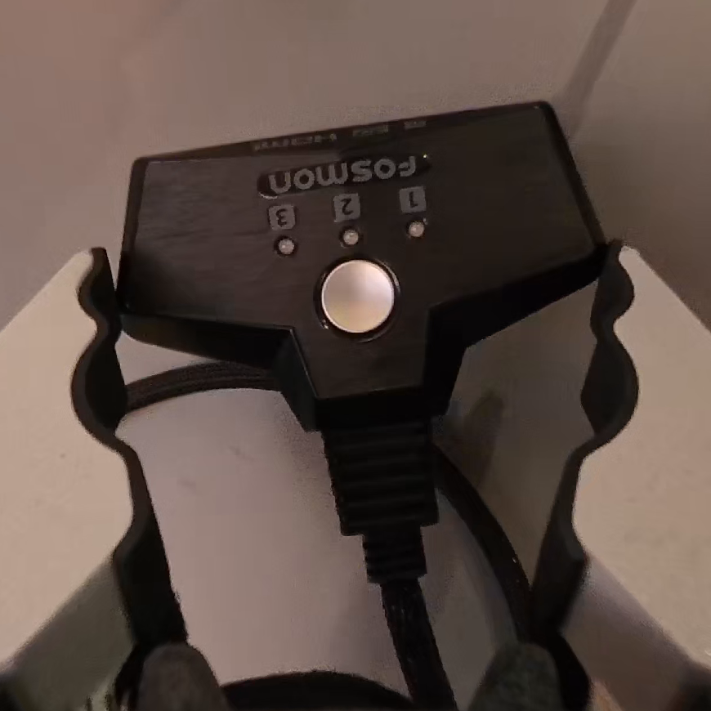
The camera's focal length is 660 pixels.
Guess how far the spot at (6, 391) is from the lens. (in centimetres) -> 9.1 cm.
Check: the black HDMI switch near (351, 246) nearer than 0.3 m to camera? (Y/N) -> Y.
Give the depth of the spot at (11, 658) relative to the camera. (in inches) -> 2.4 in.
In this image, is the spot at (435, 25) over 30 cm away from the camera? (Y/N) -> N.
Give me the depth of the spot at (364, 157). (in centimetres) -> 13.1 cm.
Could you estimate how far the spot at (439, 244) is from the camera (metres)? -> 0.128 m.
